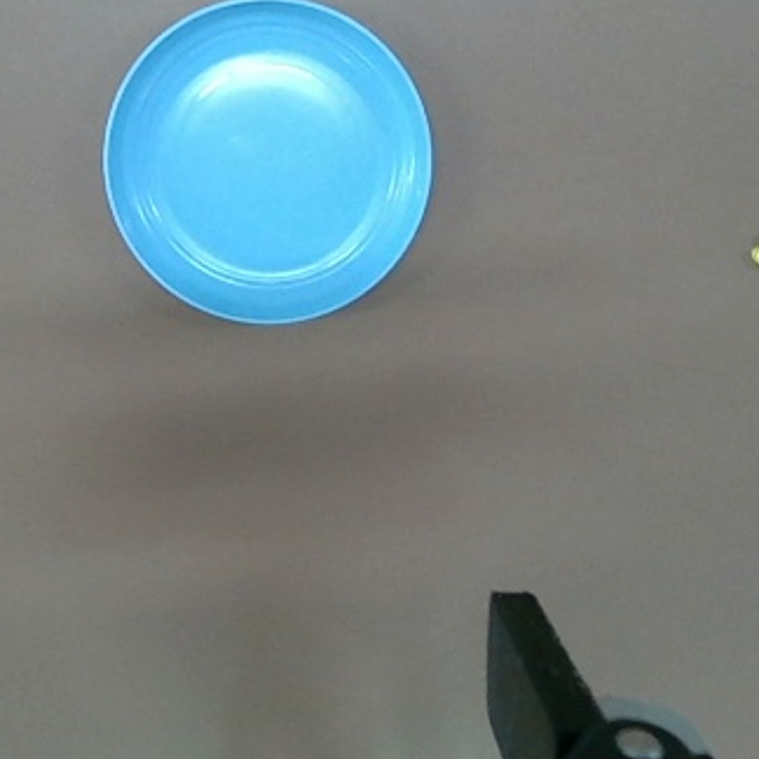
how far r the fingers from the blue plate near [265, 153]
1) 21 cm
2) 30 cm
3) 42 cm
3) 42 cm
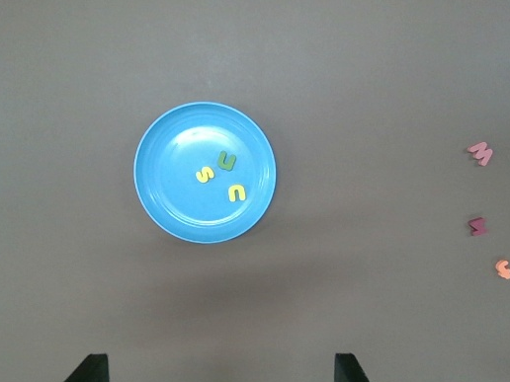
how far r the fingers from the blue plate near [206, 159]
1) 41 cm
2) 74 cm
1) 41 cm
